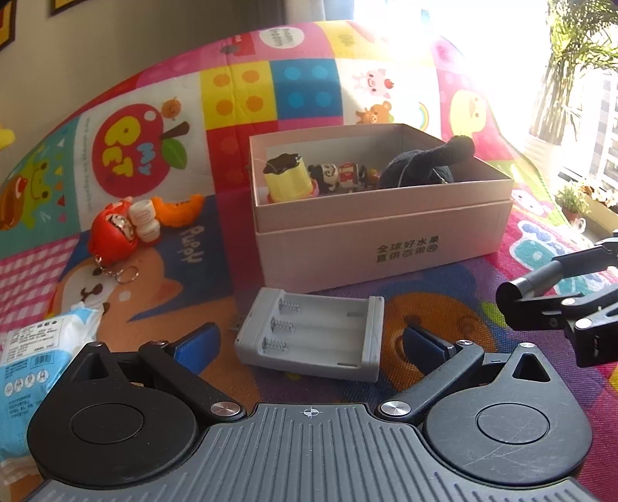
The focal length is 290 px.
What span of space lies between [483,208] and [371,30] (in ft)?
1.365

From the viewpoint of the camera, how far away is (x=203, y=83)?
0.325 m

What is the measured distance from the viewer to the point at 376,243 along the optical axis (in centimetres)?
18.0

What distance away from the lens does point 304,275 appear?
18.5cm

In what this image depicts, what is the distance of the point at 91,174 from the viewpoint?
0.297 meters

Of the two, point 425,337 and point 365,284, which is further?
point 365,284

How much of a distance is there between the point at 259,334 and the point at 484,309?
0.148 meters

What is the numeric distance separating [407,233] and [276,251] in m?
0.085

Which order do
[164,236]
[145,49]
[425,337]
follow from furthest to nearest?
1. [145,49]
2. [164,236]
3. [425,337]

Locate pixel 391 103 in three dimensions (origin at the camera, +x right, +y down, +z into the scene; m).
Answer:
(0.133, -0.245, 0.409)

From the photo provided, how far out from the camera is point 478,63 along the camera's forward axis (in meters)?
0.443

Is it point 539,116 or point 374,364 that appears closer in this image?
point 374,364

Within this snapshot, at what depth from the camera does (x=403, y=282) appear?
19.8 centimetres

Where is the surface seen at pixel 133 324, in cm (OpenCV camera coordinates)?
(-12.9, 5.1, 17.9)

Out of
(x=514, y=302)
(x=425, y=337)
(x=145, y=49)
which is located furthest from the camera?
(x=145, y=49)

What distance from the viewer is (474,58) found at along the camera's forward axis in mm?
439

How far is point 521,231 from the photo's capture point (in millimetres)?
235

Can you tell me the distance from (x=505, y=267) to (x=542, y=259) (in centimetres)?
4.9

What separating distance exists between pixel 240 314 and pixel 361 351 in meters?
0.086

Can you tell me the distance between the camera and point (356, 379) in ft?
0.449

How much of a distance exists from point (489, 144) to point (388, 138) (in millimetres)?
326

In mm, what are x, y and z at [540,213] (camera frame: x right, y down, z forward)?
(396, -71, 373)

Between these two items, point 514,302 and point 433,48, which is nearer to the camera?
point 514,302
